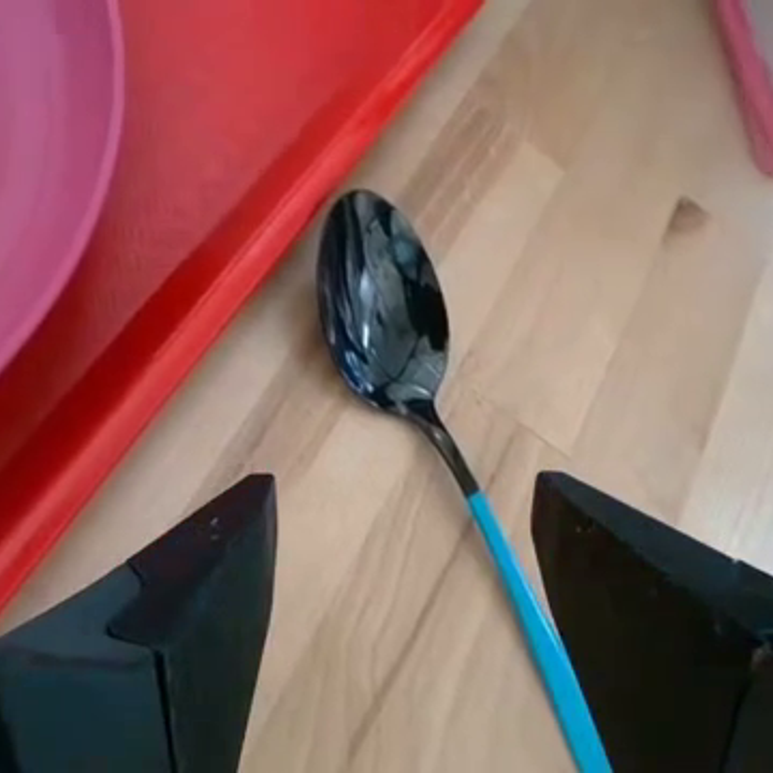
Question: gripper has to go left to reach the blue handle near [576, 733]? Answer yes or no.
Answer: No.

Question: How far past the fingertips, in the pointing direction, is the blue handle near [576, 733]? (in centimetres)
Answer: 5.5 centimetres.

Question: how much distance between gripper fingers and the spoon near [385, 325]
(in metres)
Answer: 0.090 metres.

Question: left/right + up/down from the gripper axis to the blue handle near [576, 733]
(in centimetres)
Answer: 5.8 centimetres to the right and 10.3 centimetres down.

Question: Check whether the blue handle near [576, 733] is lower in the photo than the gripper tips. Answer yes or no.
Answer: Yes.

